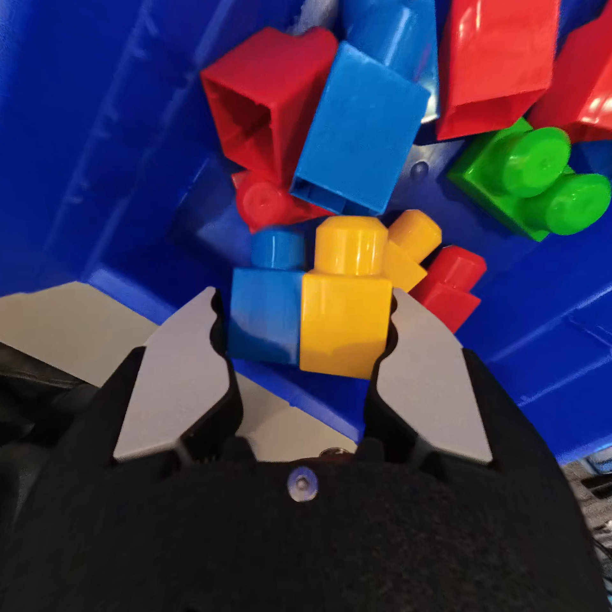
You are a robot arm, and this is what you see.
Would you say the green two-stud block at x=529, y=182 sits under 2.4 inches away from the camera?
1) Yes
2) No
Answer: 2
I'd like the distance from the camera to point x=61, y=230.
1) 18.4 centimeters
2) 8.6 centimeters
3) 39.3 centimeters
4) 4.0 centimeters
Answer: 2
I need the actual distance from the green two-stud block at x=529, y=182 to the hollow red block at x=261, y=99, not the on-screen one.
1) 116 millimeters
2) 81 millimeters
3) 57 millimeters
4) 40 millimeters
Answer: 1
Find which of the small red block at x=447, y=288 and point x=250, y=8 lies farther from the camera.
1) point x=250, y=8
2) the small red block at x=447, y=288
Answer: 2
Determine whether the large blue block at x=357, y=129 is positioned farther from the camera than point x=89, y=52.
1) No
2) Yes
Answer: 2
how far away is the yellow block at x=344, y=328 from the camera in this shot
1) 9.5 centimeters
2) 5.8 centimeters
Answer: 1
